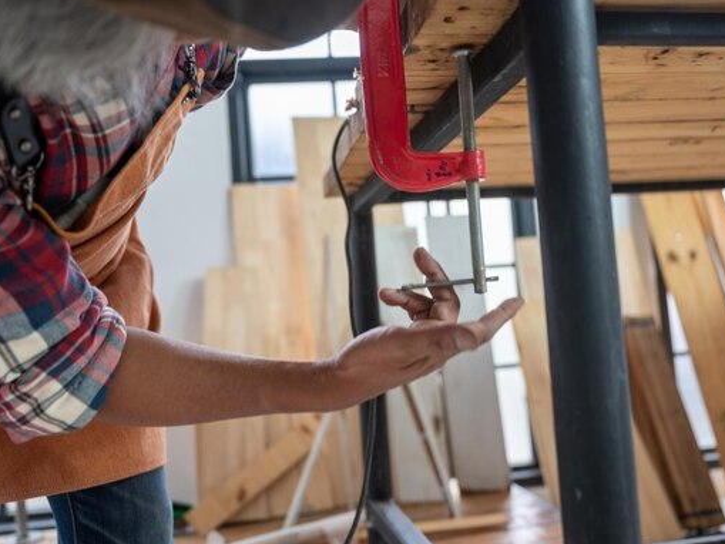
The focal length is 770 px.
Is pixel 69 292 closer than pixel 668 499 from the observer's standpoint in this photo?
Yes

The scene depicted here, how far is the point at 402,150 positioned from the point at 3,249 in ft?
1.18

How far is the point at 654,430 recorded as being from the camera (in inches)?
87.6

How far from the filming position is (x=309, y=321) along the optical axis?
2.51 m

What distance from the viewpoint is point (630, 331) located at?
2370 millimetres

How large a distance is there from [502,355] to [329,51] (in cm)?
132

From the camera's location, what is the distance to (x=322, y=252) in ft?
8.30

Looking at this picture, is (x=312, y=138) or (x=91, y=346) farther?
(x=312, y=138)

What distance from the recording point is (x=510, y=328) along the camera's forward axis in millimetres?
2775

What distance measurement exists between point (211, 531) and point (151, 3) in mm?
2119

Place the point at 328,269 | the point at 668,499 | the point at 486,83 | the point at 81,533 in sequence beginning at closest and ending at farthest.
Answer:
the point at 486,83 → the point at 81,533 → the point at 668,499 → the point at 328,269

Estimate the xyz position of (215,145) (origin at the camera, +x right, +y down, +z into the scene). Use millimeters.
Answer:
(-521, -447, 2737)

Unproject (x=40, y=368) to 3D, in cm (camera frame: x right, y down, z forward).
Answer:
(-24, 7, 59)

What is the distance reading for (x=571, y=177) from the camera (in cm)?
55

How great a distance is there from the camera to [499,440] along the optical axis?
8.25 ft

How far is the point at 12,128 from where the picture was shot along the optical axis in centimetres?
55

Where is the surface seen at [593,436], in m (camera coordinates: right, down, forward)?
(0.16, 0.11, 0.53)

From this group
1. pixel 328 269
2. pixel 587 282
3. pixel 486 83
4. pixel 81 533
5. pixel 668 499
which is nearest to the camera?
pixel 587 282

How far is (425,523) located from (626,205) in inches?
57.8

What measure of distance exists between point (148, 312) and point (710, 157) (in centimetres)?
92

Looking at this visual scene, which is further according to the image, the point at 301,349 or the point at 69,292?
the point at 301,349

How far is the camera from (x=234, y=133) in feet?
9.33

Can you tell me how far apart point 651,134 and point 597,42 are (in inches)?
20.1
